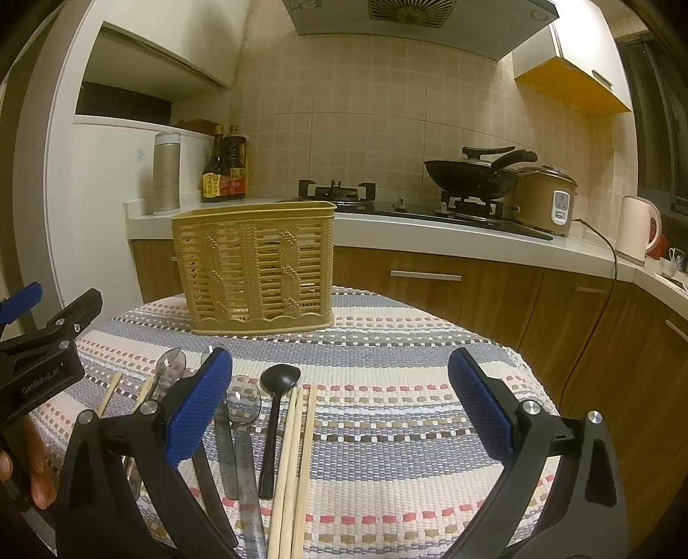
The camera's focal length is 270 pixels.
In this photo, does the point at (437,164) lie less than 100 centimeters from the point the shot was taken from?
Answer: Yep.
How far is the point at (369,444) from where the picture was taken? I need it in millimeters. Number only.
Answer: 181
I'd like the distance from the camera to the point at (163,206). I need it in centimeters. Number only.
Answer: 57.7
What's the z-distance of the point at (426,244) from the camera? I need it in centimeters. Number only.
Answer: 45.3
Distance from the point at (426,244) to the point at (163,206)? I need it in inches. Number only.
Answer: 26.0
